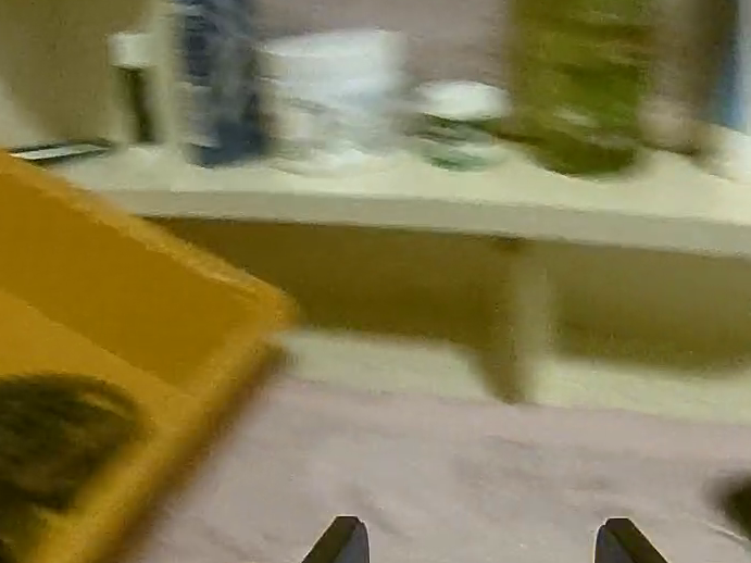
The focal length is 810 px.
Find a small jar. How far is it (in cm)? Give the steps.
Pixel: (462, 117)
Edges: (415, 126), (500, 126)
Apparent size = 500 - 415 = 85 px
Actual size ≈ 3.9 cm
Depth = focal length * actual size / apparent size = 810 * 3.9 / 85 = 37.2 cm
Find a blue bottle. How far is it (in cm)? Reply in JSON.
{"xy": [214, 24], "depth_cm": 34.9}
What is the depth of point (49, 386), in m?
0.333
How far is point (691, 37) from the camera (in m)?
0.332
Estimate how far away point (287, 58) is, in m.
0.336
